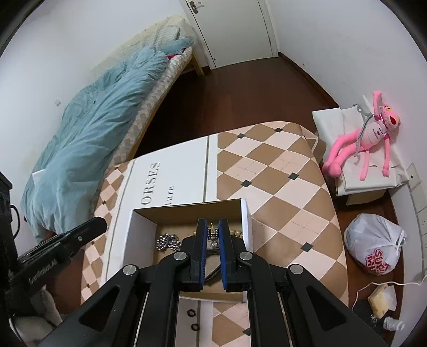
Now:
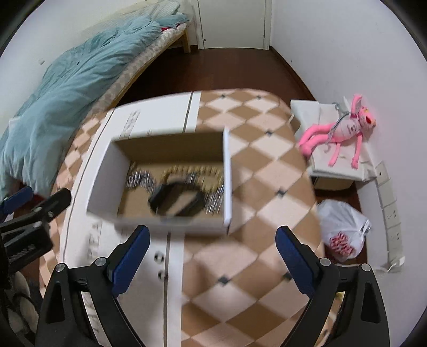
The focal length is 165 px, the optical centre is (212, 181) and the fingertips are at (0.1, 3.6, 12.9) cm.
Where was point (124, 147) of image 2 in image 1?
[147, 214]
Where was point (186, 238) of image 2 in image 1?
[214, 302]
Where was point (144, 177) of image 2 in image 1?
[171, 240]
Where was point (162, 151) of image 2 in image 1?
[184, 217]
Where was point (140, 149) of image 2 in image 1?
[163, 215]
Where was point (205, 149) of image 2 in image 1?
[226, 213]
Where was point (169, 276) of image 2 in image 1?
[201, 327]
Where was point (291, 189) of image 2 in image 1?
[318, 240]
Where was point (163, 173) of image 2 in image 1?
[188, 236]
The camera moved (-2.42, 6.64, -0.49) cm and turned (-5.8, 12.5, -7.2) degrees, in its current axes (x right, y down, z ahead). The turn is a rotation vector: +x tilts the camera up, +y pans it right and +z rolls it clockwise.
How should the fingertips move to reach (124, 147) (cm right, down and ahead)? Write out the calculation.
In image 1: (147, 214)
Lens distortion: too large to triangulate
Depth ≈ 23.3 cm
Right of the camera ≈ -14.0 cm
Down from the camera ≈ -5.4 cm
From the fingertips = (right, down, depth) - fingertips = (-14.0, -5.4, 23.3) - (0.1, 3.6, 12.9) = (-14.1, -9.0, 10.4) cm
Between the fingers? no
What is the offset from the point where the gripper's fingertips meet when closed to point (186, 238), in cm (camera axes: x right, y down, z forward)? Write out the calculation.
In image 1: (214, 302)
Lens distortion: too large to triangulate
Depth ≈ 21.0 cm
Right of the camera ≈ -3.5 cm
Down from the camera ≈ 7.6 cm
From the fingertips = (right, down, depth) - fingertips = (-3.5, 7.6, 21.0) - (0.1, 3.6, 12.9) = (-3.6, 4.0, 8.1) cm
Between the fingers? no
